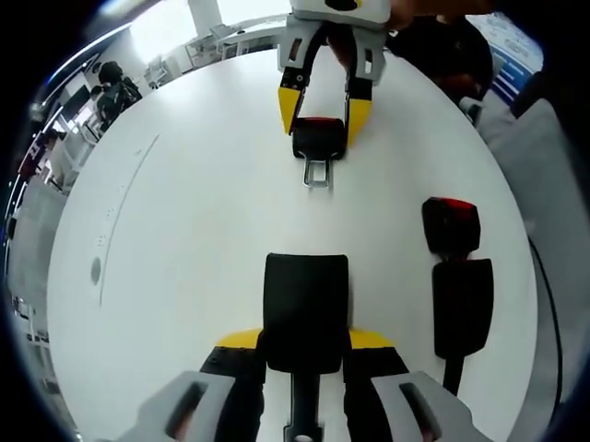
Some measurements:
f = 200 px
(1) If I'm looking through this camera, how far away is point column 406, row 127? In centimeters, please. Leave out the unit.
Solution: 20.1
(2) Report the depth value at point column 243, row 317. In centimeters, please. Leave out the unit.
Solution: 13.4
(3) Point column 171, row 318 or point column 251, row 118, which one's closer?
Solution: point column 171, row 318
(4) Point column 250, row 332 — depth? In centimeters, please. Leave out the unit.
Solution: 9.7
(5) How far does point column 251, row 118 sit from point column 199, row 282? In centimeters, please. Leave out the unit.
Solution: 21.3
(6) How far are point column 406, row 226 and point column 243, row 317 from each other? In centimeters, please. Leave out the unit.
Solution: 15.2
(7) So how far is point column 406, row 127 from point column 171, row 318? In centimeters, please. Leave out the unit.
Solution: 34.0
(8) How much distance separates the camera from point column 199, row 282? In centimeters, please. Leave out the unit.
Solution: 14.6
